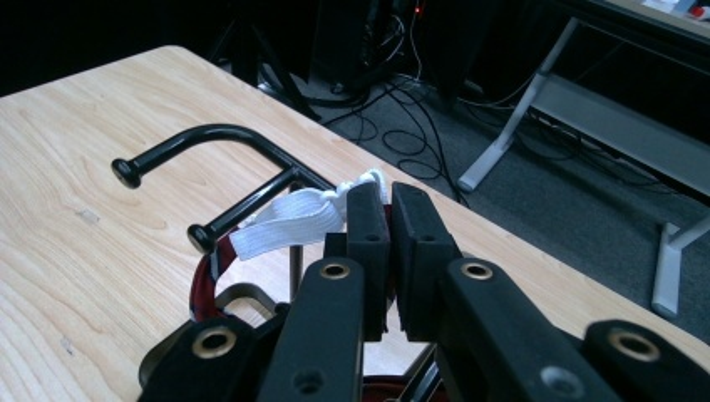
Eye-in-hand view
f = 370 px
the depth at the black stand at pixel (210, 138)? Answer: 16.5cm
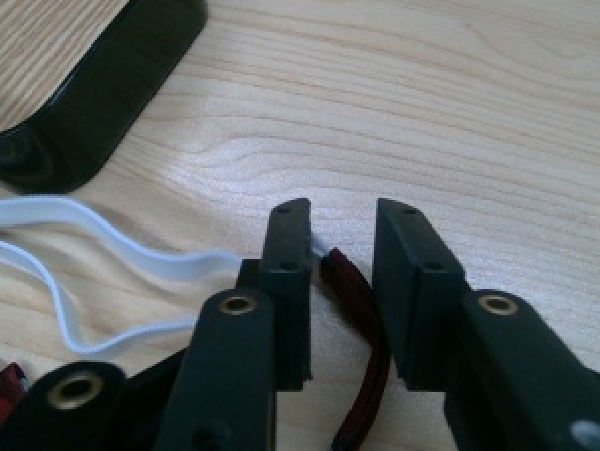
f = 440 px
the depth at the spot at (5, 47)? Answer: 14.2cm
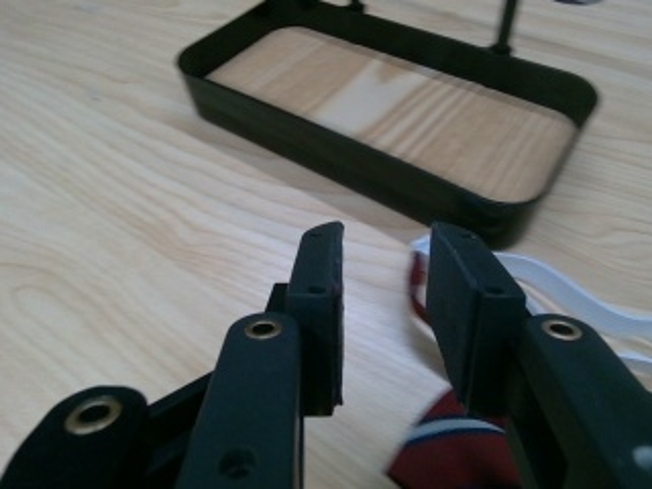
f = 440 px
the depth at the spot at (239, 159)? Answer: 22.9cm
